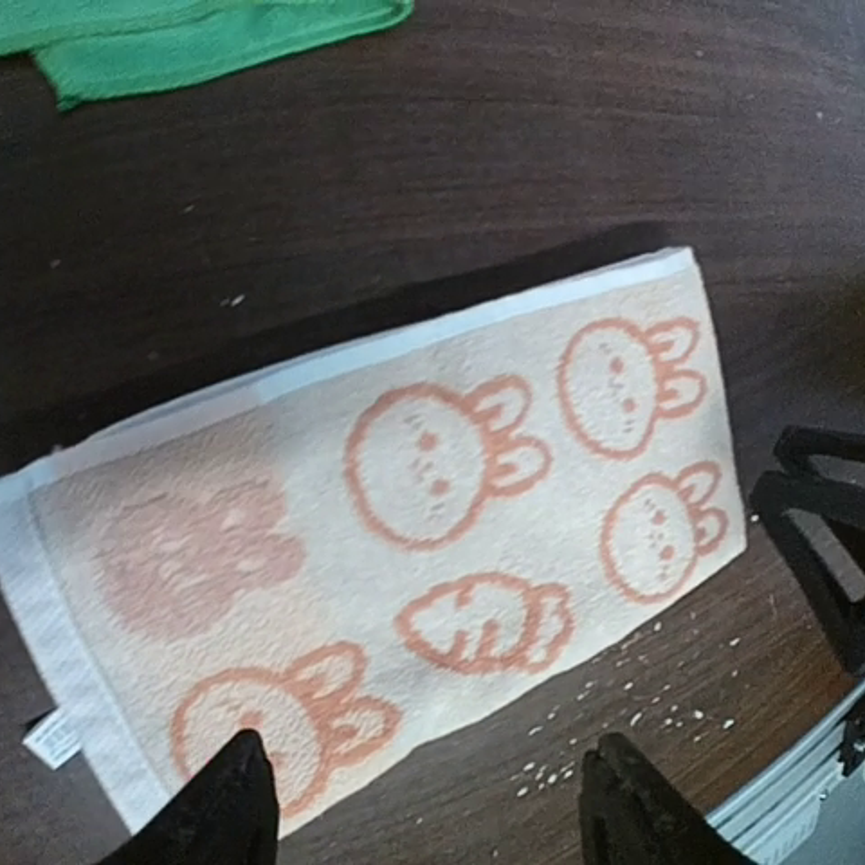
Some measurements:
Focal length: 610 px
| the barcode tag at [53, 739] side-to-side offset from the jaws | Left: 4.7 inches |
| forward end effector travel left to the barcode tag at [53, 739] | 1.5 inches |
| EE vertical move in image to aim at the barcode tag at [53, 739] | Down |
